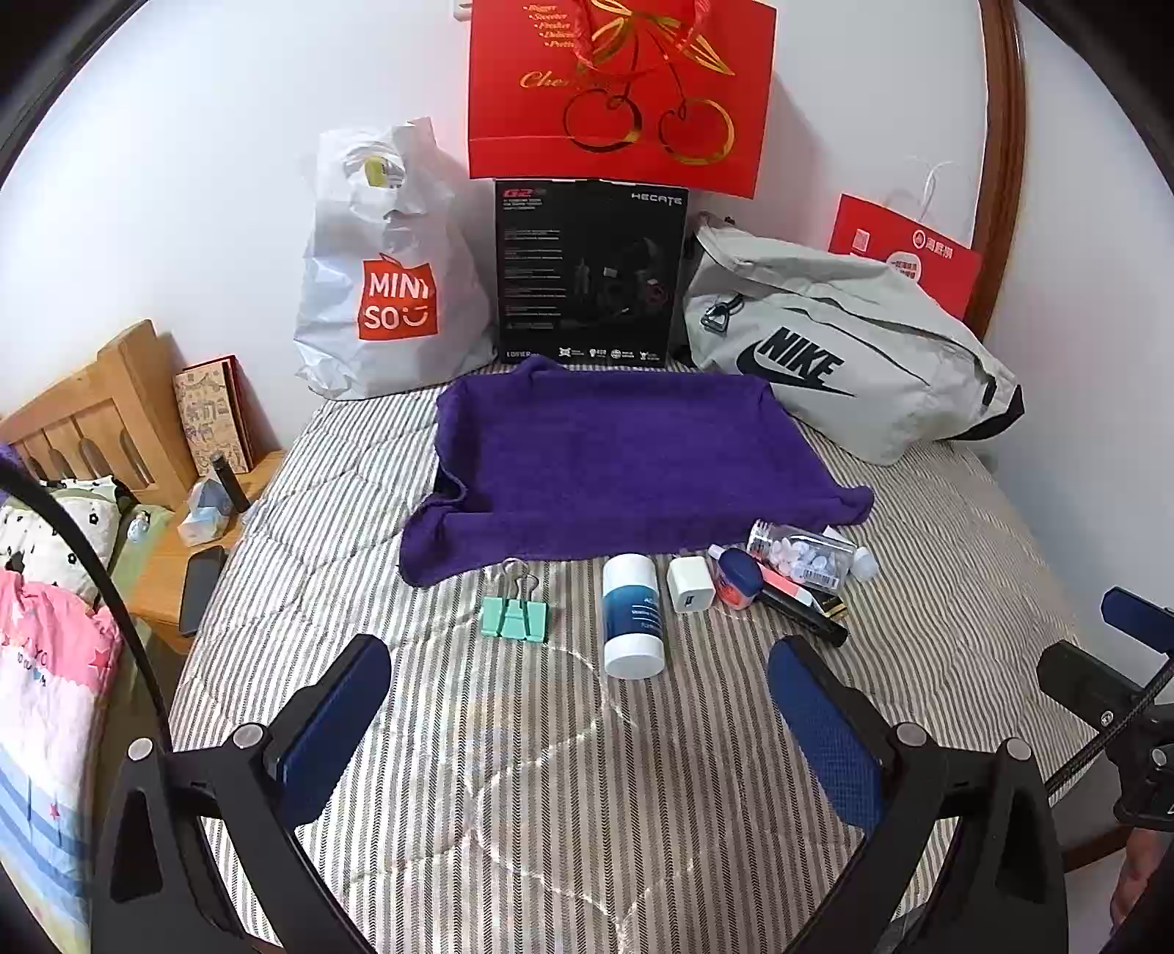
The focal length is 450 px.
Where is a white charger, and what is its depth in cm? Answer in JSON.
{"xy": [690, 584], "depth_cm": 28.7}
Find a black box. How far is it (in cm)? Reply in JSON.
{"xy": [588, 253], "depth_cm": 44.2}
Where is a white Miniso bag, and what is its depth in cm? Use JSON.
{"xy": [393, 312], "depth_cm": 39.5}
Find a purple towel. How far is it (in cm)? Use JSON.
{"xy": [556, 461], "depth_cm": 40.1}
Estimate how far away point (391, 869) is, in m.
0.169
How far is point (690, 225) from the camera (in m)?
0.460
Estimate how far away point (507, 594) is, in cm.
30.9
